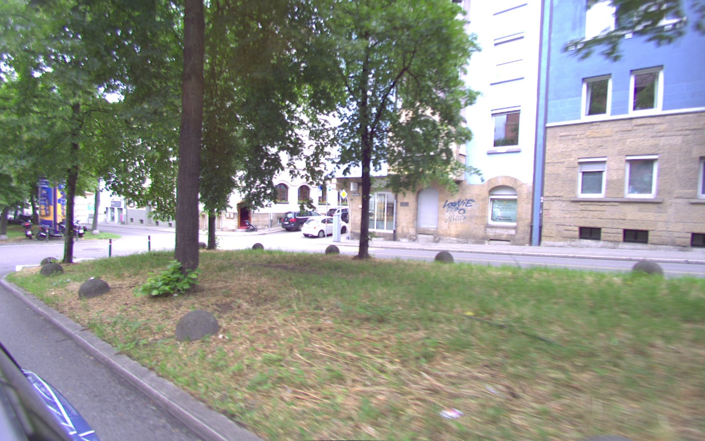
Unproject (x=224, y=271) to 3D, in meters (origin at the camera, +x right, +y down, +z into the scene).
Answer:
(-2.75, 1.14, 8.22)

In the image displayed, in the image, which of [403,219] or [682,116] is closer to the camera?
[682,116]

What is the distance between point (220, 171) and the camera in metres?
8.91

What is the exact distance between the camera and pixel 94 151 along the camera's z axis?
11441 mm

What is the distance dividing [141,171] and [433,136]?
27.2ft

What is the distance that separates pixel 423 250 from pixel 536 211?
5.24 meters

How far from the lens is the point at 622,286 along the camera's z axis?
16.9 feet

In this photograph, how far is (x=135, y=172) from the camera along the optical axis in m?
11.9

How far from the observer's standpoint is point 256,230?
107ft

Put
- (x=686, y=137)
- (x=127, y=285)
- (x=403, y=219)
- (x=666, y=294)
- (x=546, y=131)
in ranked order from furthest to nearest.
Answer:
(x=403, y=219) → (x=546, y=131) → (x=686, y=137) → (x=127, y=285) → (x=666, y=294)

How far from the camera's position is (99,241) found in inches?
951

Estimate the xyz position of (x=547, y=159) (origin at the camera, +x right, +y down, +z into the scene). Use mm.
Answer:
(8821, -2552, 16121)

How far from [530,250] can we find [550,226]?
2054 millimetres

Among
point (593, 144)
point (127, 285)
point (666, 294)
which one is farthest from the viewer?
point (593, 144)

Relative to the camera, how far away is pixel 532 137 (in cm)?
1650

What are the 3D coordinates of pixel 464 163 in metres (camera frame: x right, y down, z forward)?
(2.55, -1.18, 7.97)

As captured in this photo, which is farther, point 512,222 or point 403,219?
point 403,219

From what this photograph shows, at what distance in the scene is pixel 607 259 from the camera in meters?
12.6

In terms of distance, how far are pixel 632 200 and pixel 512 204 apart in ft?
15.2

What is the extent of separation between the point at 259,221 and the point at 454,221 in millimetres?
19415

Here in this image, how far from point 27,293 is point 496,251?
48.8 feet

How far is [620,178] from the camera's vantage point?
47.3 feet
